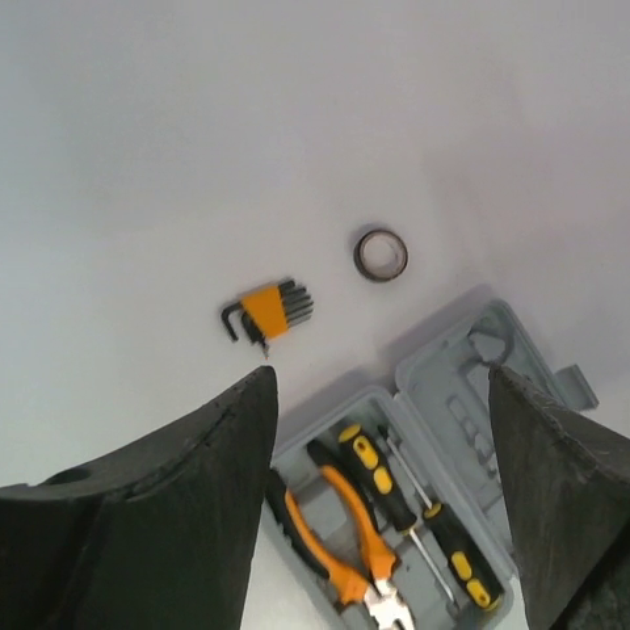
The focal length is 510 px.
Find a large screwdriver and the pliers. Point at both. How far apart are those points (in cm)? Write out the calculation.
Large screwdriver: at (366, 462), depth ≈ 35.2 cm
Pliers: at (378, 593), depth ≈ 35.0 cm
Difference in the image plane ≈ 9.1 cm
Depth difference = 35.2 - 35.0 = 0.2 cm
Total distance = √(difference in the image plane² + depth difference²) = √(9.1² + 0.2²) = 9.1 cm
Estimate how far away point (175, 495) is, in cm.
7.8
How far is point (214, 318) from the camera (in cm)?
36.5
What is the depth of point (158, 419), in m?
0.341
